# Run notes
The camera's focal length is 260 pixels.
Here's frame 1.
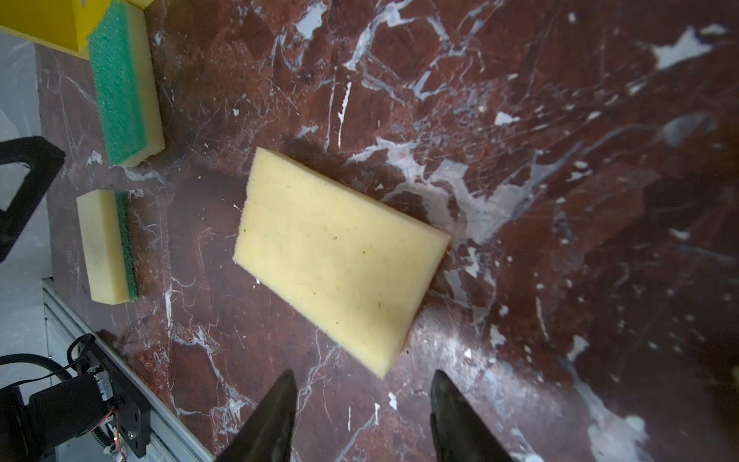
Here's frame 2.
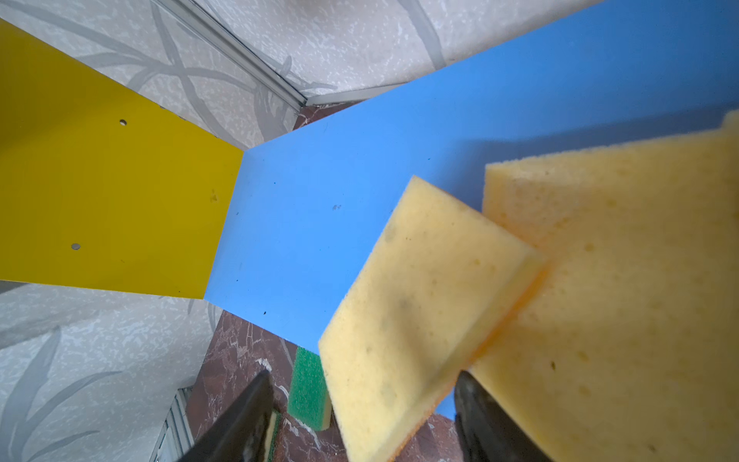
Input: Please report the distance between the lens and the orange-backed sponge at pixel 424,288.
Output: 111 millimetres
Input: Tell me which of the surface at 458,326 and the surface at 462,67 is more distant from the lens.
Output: The surface at 462,67
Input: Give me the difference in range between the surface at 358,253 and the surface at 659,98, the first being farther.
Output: 79 millimetres
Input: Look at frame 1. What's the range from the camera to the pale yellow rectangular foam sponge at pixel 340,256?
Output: 131 millimetres
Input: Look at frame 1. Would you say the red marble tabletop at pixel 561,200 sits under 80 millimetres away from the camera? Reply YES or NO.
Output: NO
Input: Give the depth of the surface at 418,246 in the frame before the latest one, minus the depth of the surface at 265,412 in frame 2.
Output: 27 millimetres
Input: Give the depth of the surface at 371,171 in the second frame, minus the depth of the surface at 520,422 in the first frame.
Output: 86 millimetres
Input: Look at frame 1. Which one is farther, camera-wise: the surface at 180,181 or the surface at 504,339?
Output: The surface at 180,181
